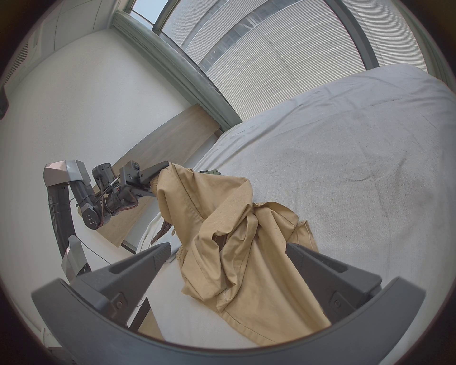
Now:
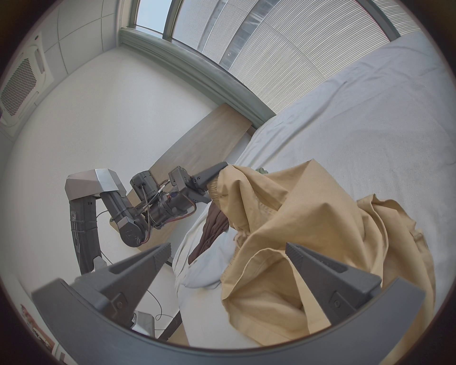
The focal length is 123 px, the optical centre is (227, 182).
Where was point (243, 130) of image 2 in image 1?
[210, 131]
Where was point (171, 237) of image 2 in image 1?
[136, 225]
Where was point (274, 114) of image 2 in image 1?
[241, 121]
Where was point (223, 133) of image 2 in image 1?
[191, 133]
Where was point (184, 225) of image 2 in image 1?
[147, 215]
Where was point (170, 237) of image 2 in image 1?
[135, 225]
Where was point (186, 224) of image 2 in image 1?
[149, 215]
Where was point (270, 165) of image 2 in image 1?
[223, 168]
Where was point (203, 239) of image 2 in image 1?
[164, 225]
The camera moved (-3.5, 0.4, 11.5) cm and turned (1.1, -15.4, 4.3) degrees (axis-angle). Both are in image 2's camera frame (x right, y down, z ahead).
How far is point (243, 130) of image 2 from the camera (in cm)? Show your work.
Same point in image 1: (210, 131)
Lens distortion: small
Without the rotation = (210, 131) rotated by (-1.1, 15.4, -4.3) degrees = (240, 134)
Shift in y = 134 − 130 = 4 px, too small to triangulate
Depth by eye ≈ 117.6 cm
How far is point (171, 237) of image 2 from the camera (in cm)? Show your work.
Same point in image 1: (136, 225)
Lens distortion: too large to triangulate
Depth by eye ≈ 76.7 cm
